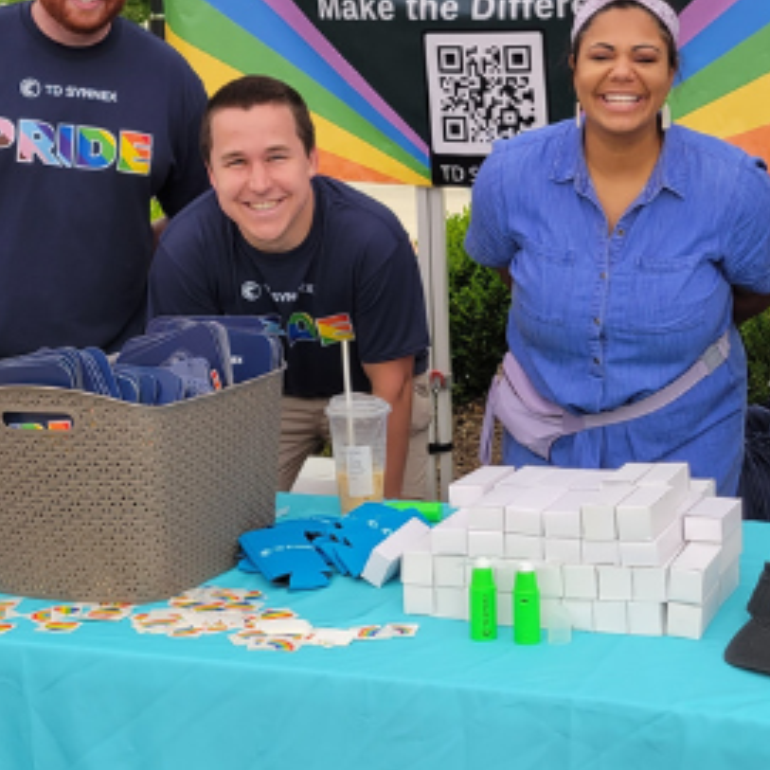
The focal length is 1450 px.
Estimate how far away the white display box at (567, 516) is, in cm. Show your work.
Edge pixels: (544, 536), (600, 490)
True size: about 9.5 cm
Size in the image = sqrt((600 - 544)^2 + (536 - 490)^2) = 72 px
Depth = focal length * true size / size in the image = 1450 * 9.5 / 72 = 191.3 cm
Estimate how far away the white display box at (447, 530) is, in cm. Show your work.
Edge pixels: (456, 509), (456, 555)
True size: about 6.3 cm
Size in the image = 555 - 509 = 46 px
Depth = focal length * true size / size in the image = 1450 * 6.3 / 46 = 198.6 cm
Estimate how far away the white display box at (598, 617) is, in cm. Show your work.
Edge pixels: (570, 616), (627, 617)
True size: about 7.6 cm
Size in the image = sqrt((627 - 570)^2 + (617 - 616)^2) = 57 px
Depth = focal length * true size / size in the image = 1450 * 7.6 / 57 = 193.3 cm
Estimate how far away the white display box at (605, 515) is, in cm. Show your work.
Edge pixels: (608, 485), (608, 540)
True size: about 7.3 cm
Size in the image = 540 - 485 = 55 px
Depth = focal length * true size / size in the image = 1450 * 7.3 / 55 = 192.5 cm
